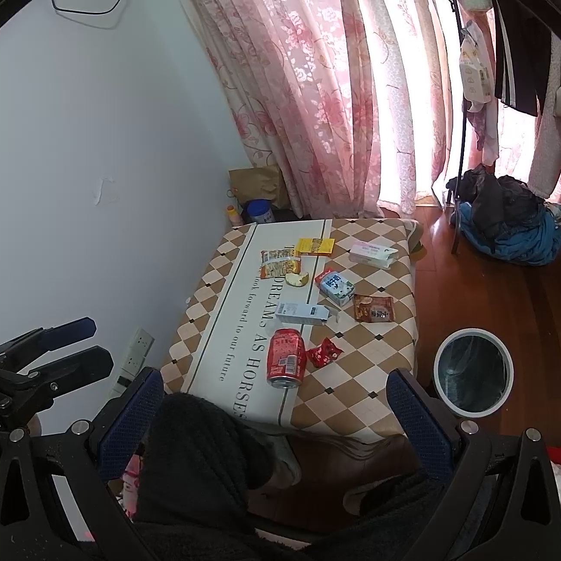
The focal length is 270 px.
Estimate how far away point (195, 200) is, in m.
1.19
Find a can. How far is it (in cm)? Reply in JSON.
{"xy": [286, 357], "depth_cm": 48.4}
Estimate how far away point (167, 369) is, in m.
0.61
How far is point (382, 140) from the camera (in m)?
0.98
